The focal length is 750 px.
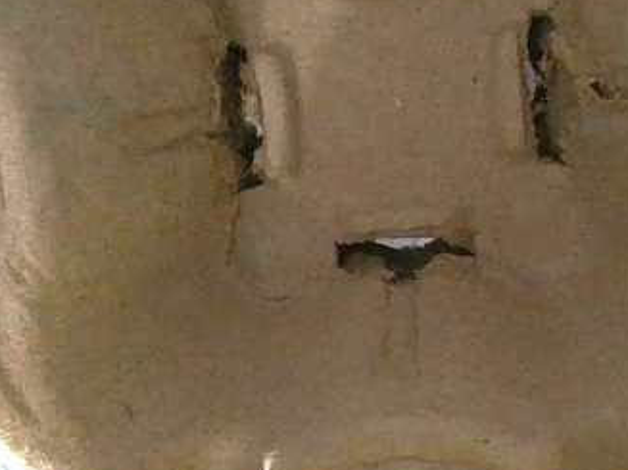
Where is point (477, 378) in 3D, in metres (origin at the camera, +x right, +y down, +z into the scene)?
(0.021, 0.019, 0.096)

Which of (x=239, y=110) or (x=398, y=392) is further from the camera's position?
(x=239, y=110)

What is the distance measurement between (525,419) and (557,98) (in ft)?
0.16

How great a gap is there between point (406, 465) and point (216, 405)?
0.084 ft

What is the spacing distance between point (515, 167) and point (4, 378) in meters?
0.08

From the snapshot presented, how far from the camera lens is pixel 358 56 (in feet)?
0.38

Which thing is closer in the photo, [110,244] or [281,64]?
[110,244]

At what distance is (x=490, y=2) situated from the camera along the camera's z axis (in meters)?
0.11

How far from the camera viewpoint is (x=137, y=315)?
9.9 cm

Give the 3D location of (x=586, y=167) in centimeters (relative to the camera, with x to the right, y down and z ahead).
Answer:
(4.0, -1.0, 10.7)

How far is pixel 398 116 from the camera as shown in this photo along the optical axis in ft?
0.39

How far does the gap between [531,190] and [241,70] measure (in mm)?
48

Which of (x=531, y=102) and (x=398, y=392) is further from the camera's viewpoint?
(x=531, y=102)

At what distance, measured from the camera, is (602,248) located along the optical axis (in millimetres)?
104

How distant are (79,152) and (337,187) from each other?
0.138ft

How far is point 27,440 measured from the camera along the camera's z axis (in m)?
0.09

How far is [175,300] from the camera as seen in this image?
0.341 feet

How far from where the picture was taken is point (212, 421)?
0.310 ft

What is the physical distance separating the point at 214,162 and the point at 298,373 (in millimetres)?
33

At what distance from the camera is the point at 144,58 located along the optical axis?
0.10 metres

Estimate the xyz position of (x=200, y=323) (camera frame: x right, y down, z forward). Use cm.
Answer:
(-1.5, 1.2, 10.5)
